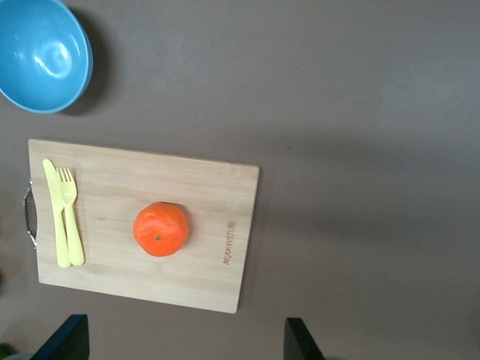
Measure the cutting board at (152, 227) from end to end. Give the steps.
Actual size ≈ 32.5 cm
Edges: (36, 213), (247, 240)
Apparent size = √((247 - 36)² + (240 - 213)²) = 213 px
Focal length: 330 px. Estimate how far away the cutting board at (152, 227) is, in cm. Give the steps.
Distance from the camera = focal length · actual size / apparent size = 330 · 32.5 / 213 = 50.4 cm
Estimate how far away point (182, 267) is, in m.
0.517
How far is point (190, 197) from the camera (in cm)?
47.7
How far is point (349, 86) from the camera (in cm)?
42.4
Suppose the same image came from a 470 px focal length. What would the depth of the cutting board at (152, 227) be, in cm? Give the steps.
Distance from the camera = focal length · actual size / apparent size = 470 · 32.5 / 213 = 71.7 cm
